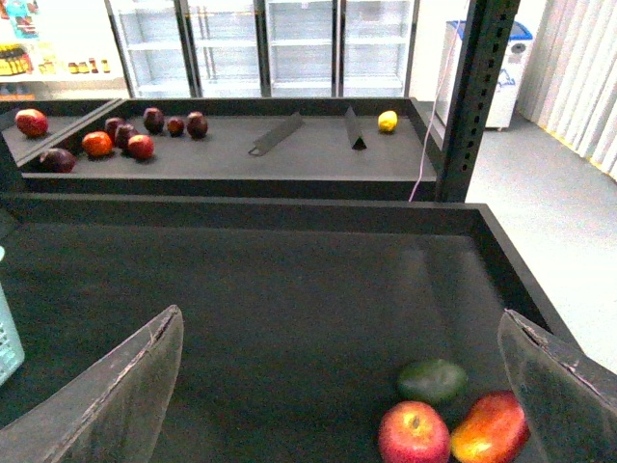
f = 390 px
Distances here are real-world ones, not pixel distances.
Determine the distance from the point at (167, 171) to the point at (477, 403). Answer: 103.1 centimeters
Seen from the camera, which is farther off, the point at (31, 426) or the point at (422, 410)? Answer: the point at (422, 410)
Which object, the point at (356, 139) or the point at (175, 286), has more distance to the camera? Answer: the point at (356, 139)
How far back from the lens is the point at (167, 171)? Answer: 117.3 centimeters
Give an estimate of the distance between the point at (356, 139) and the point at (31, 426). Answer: 131.4 centimeters
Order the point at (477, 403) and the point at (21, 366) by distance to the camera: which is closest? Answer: the point at (477, 403)
